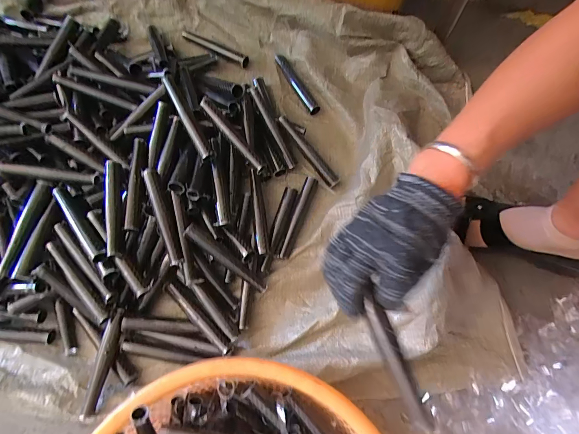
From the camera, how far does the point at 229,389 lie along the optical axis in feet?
1.365

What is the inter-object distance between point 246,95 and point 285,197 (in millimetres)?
186

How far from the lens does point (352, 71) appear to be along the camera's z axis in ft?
2.010

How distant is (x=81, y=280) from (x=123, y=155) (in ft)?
0.680

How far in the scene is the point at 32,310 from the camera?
1.620 feet

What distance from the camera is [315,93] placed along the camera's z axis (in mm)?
611

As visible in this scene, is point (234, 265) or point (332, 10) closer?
point (234, 265)

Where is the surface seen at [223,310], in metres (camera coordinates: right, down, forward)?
(-0.102, 0.145, 0.501)

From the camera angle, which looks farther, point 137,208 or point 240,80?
point 240,80

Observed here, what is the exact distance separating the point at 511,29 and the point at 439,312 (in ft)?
2.051

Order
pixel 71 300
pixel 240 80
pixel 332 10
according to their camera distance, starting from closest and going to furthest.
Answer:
pixel 71 300
pixel 332 10
pixel 240 80

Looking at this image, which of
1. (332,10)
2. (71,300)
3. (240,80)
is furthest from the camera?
(240,80)

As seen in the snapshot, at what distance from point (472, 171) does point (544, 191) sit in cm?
35.8

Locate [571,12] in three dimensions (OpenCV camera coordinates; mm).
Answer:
(238, -173, 272)

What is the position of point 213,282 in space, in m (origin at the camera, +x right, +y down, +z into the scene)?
(-0.120, 0.104, 0.509)

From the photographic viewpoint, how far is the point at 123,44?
0.645 metres

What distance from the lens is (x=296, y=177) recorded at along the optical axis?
0.581 metres

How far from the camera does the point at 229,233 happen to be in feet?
1.673

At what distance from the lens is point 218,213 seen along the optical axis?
19.74 inches

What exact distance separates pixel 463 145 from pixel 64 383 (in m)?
0.604

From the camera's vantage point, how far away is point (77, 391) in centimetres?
47.0

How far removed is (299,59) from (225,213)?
0.346m
